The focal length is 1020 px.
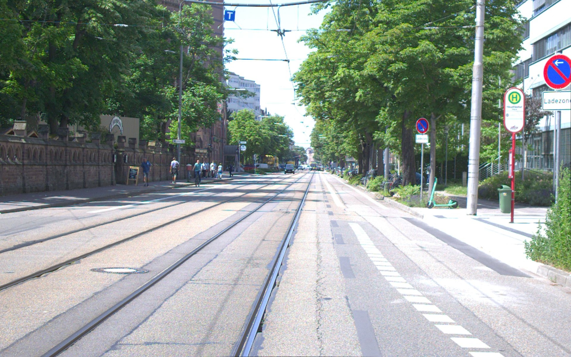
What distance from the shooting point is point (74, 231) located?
71.1 ft

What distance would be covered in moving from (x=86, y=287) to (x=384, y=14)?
32.8 metres

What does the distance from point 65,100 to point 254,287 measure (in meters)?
45.3

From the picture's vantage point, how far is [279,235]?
21.8 m

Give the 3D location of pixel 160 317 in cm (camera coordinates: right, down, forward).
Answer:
(-119, 137, 987)

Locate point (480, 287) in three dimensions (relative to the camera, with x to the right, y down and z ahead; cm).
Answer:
(265, 151, 1374)

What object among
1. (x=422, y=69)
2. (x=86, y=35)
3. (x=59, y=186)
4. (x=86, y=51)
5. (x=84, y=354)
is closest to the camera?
(x=84, y=354)

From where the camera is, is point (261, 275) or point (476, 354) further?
point (261, 275)

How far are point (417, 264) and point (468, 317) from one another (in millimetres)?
5586

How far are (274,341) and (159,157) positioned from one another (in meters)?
63.0

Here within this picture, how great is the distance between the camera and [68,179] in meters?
46.2

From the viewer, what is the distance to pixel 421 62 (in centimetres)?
3756

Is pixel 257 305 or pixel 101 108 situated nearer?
pixel 257 305

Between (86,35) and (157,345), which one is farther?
(86,35)

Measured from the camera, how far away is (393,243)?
21.1m

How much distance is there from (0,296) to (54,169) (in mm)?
33141

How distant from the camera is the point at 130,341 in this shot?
873 cm

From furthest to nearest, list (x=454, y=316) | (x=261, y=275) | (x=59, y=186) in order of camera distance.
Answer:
(x=59, y=186) → (x=261, y=275) → (x=454, y=316)

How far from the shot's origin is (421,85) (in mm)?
38556

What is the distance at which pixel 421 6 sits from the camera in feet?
128

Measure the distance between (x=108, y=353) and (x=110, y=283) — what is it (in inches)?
180

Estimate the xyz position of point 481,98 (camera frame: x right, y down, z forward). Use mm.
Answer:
(7348, -2817, 37818)

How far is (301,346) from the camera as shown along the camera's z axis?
878cm
